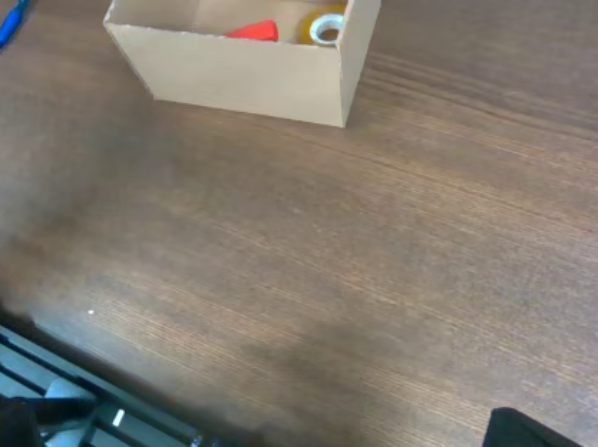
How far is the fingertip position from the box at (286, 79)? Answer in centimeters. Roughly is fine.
Approx. 31cm
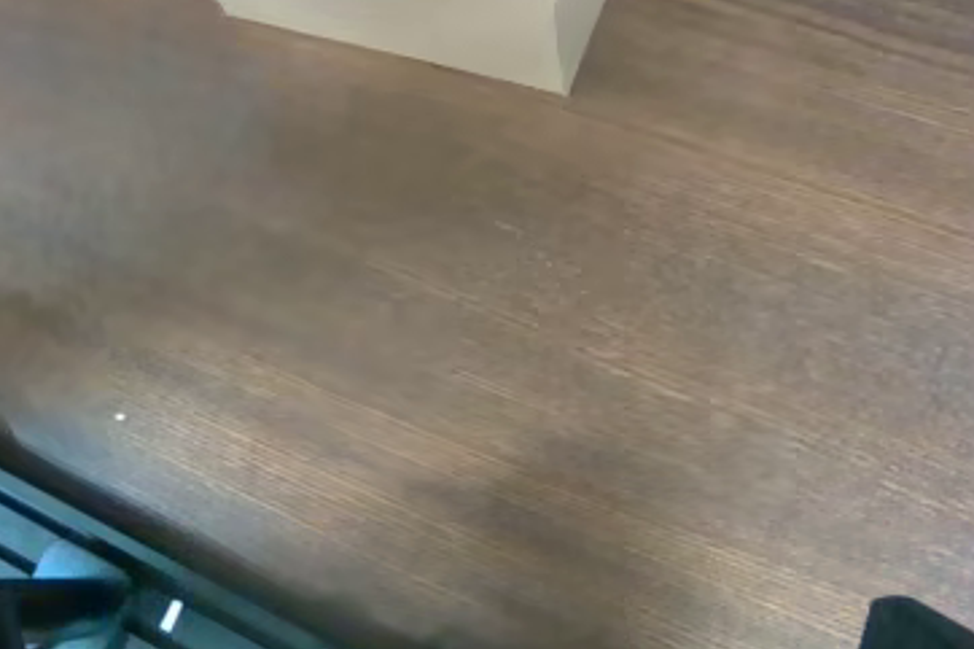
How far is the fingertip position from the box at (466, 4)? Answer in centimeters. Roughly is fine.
Approx. 33cm
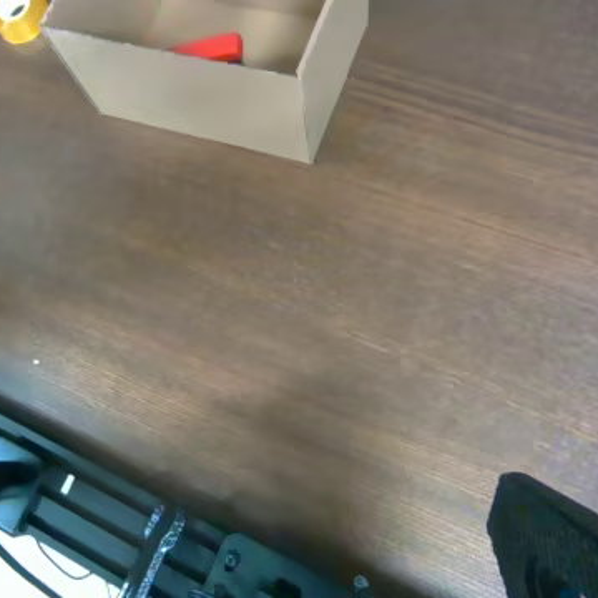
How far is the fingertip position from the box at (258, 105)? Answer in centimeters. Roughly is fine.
Approx. 32cm
